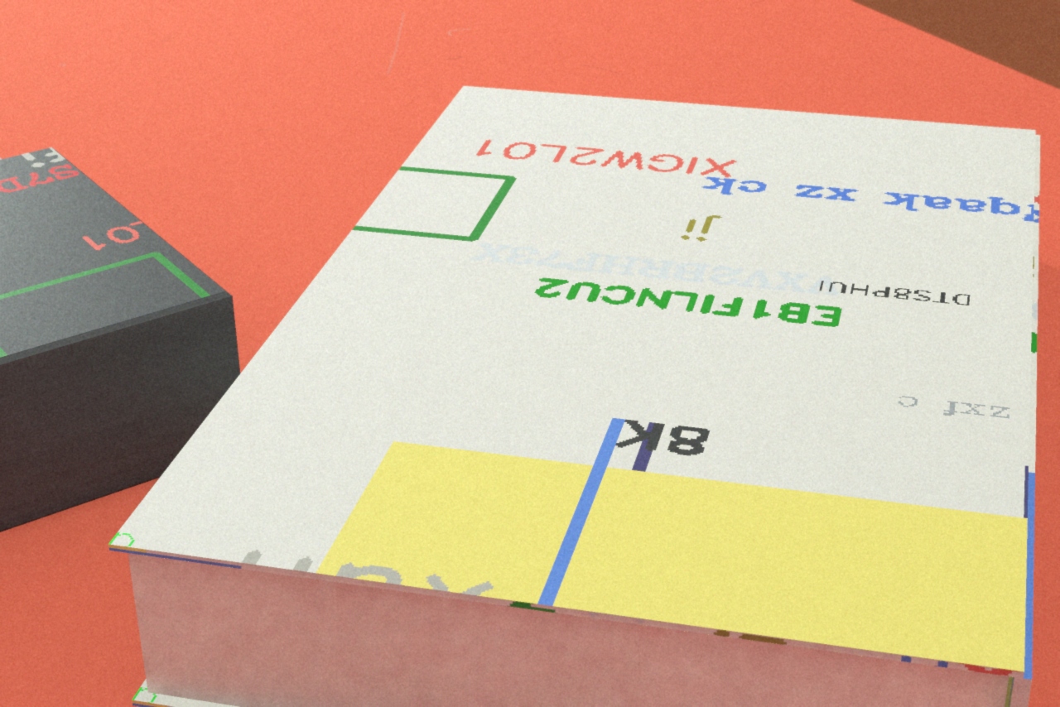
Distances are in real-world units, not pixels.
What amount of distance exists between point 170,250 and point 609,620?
0.120 metres

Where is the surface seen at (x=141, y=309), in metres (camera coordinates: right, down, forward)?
(-0.062, -0.007, 0.291)

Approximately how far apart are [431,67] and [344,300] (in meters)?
0.185

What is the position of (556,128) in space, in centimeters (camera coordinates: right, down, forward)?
(0.5, -4.5, 36.4)

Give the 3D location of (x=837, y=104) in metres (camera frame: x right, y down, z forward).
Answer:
(0.075, -0.060, 0.447)

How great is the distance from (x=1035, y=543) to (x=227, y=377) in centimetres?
13.2

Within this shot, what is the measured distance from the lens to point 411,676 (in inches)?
9.51

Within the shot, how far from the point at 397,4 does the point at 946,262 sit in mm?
249

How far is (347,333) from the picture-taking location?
291 millimetres

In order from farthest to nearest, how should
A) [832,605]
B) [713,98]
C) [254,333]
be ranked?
1. [713,98]
2. [254,333]
3. [832,605]

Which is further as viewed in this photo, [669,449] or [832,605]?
[669,449]

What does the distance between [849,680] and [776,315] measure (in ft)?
0.273

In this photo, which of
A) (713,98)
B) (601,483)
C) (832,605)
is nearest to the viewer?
(832,605)

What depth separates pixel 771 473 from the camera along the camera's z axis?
253 mm

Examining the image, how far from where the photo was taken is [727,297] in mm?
300

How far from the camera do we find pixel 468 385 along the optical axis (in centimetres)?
27.6

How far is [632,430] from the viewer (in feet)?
0.865

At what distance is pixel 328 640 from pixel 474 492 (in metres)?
0.028

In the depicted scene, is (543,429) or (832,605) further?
(543,429)

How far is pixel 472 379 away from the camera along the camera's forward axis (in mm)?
277

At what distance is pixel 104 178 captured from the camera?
413mm

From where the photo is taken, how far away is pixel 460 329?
0.955 feet

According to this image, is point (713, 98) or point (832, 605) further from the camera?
point (713, 98)
